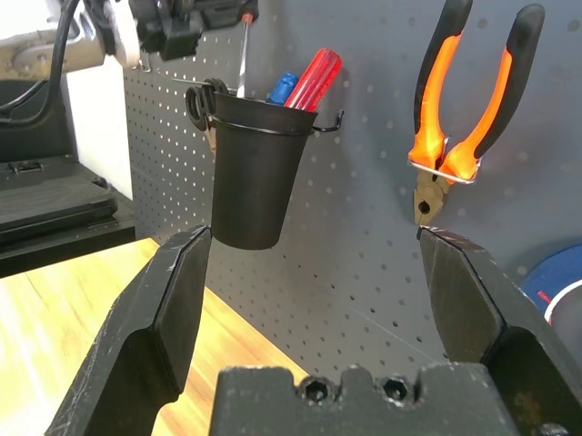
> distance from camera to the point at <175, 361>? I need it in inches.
about 3.4 in
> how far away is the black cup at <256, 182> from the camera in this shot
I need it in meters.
about 0.277 m
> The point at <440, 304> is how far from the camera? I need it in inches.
about 4.3 in
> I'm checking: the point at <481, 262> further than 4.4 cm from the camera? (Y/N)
Y
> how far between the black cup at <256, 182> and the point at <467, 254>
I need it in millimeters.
about 196 mm
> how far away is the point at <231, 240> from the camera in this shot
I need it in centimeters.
about 29.9 cm
